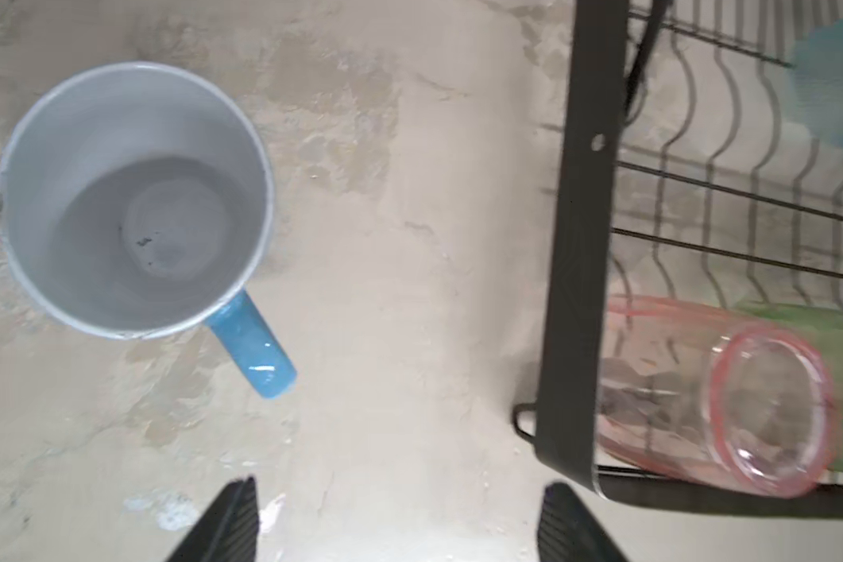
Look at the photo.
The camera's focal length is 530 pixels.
Question: From the wrist camera's view, which side of the light-blue mug located at (133, 191) faces toward the gripper: left or right? Format: JSON
Answer: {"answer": "right"}

Question: Compared with panning left, does panning the camera right carry more or less chance of the light-blue mug located at (133, 191) blocking the middle of the view? Format: JSON
Answer: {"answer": "less"}

